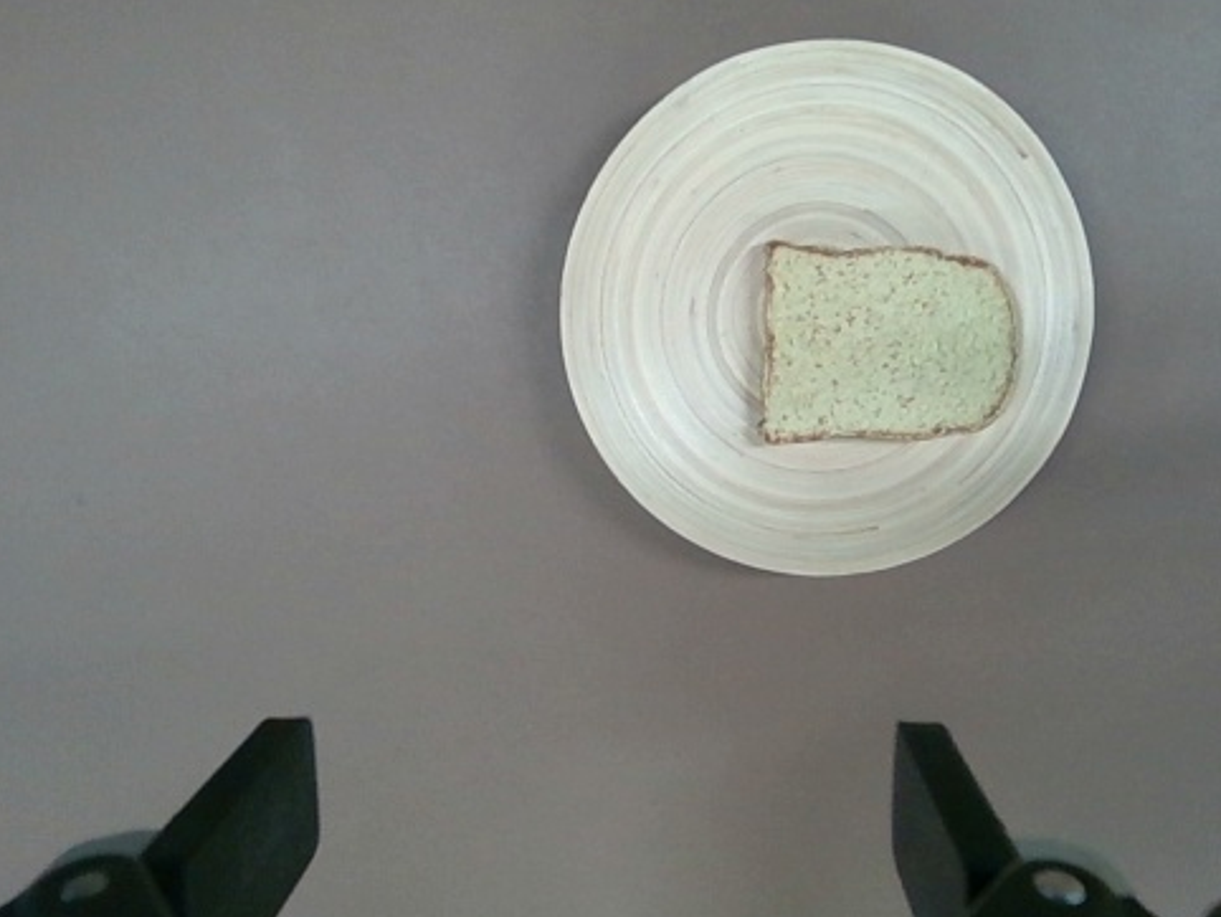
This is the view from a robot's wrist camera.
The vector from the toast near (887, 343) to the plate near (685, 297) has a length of 12 cm.
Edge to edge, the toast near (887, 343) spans 14 cm.
